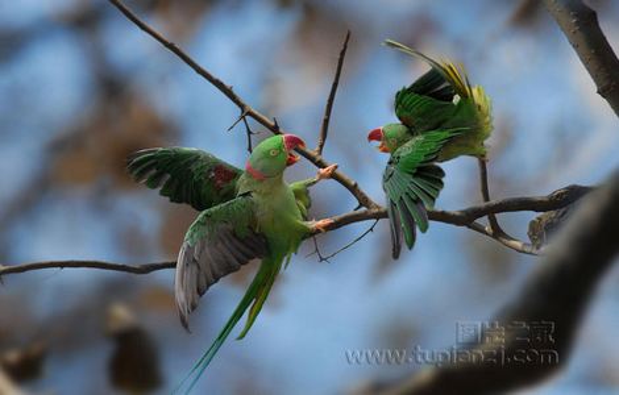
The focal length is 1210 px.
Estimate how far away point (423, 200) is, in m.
1.103
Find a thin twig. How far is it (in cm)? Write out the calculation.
Pixel: (332, 98)
Endpoints: (318, 153), (348, 30)
Span in the image = sqrt((348 - 318)^2 + (153 - 30)^2) = 127 px
Real span ≈ 13.2 cm
Depth = focal length * real span / span in the image = 1210 * 13.2 / 127 = 125.8 cm
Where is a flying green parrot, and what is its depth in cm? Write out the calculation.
Pixel: (428, 142)
Endpoints: (391, 253), (455, 66)
Span in the image = sqrt((455 - 391)^2 + (253 - 66)^2) = 198 px
Real span ≈ 20.3 cm
Depth = focal length * real span / span in the image = 1210 * 20.3 / 198 = 124.1 cm
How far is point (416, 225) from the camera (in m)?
1.091
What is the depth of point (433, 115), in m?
1.265
